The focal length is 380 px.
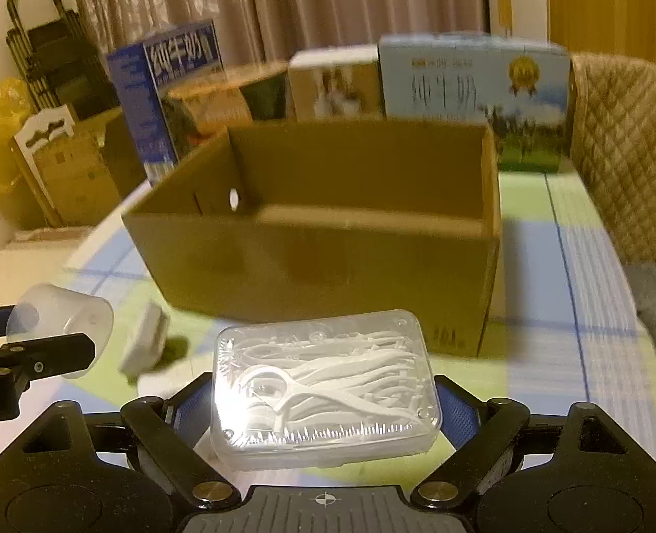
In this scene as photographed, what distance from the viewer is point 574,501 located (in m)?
0.045

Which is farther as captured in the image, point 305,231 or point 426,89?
point 426,89

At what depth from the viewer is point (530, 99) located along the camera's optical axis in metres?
0.449

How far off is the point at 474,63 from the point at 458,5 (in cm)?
102.1

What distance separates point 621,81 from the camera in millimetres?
450

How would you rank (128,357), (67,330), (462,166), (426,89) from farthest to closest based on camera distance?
(426,89) > (462,166) > (128,357) > (67,330)

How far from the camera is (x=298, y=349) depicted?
5.09 inches

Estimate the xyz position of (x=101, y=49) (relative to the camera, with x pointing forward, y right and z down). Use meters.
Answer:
(1.537, -1.185, -1.170)

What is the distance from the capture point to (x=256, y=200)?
54.1 centimetres

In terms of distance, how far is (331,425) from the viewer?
0.362 ft

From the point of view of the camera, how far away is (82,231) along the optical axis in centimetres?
118.9

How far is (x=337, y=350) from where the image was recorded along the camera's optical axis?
0.129 metres

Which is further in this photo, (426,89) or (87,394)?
(426,89)

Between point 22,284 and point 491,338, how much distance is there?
4.613 feet

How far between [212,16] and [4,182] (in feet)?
3.664

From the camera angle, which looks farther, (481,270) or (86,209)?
(86,209)

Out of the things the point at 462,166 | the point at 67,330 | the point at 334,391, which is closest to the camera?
the point at 334,391

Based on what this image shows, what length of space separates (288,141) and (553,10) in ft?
1.661

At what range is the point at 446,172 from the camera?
421 millimetres

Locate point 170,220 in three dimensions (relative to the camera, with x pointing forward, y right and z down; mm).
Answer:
(309, -134, -40)

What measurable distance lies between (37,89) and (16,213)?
583mm

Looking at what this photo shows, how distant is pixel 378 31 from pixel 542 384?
4.520 feet

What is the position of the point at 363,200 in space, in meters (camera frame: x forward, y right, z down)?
(0.488, 0.045, -0.085)
